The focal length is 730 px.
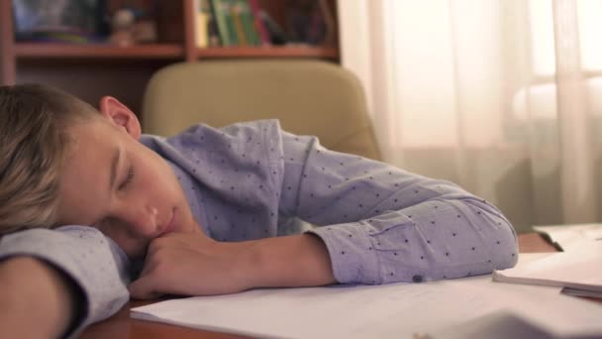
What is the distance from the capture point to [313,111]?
160cm

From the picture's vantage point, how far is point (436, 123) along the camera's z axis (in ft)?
6.83

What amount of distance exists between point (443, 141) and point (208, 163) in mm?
1185

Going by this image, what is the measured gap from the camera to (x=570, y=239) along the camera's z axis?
3.31 ft

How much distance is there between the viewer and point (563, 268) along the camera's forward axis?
739 millimetres

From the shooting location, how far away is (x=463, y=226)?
0.78 meters

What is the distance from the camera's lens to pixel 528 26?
1.77 m

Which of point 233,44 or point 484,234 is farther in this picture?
point 233,44

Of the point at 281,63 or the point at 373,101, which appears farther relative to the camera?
the point at 373,101

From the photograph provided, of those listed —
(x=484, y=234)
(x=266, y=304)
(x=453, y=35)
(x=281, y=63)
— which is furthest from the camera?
(x=453, y=35)

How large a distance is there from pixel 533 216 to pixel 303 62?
716 millimetres

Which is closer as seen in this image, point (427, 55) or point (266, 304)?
point (266, 304)

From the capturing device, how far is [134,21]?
7.88 feet

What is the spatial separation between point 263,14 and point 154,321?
1.99m

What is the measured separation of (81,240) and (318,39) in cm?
197

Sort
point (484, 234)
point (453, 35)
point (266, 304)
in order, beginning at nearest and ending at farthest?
1. point (266, 304)
2. point (484, 234)
3. point (453, 35)

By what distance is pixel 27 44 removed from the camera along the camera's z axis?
2.07 meters

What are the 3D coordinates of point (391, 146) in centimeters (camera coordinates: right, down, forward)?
(27, -7, 217)

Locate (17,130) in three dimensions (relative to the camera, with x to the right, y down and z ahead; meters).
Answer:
(-0.28, -0.04, 0.70)

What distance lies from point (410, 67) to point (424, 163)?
0.91ft

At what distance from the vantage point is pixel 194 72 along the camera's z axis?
1.60 meters

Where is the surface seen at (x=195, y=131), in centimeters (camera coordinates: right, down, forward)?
(-16, -6, 108)

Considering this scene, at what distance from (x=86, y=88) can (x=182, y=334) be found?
2.04 meters
